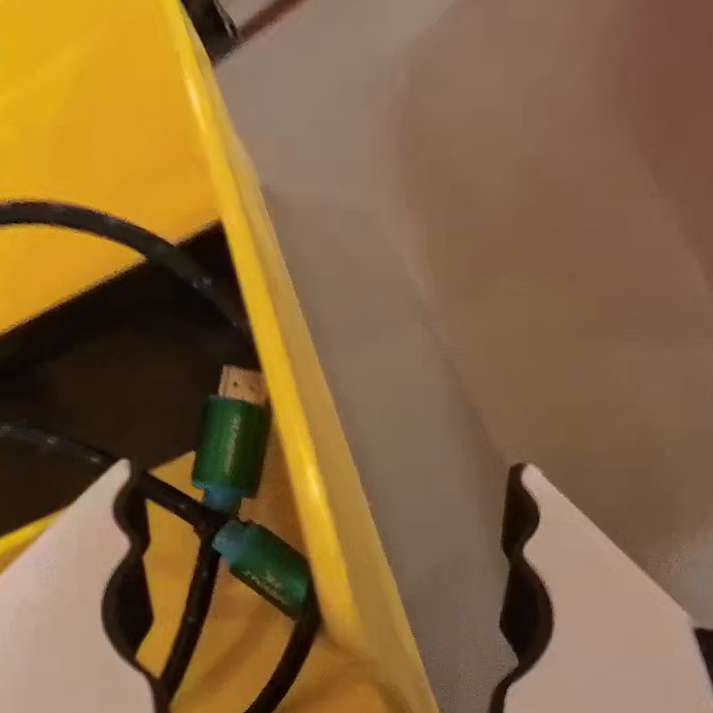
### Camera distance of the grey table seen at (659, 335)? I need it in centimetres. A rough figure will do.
Roughly 21 cm.

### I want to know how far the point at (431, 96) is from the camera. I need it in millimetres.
Close to 326 mm.

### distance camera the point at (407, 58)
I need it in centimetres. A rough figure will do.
The camera is 35 cm from the point at (407, 58).

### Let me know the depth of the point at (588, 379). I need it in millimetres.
Roughly 210 mm from the viewpoint.

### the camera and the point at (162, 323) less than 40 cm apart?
yes

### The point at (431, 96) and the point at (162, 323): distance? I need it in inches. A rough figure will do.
Looks like 7 in.

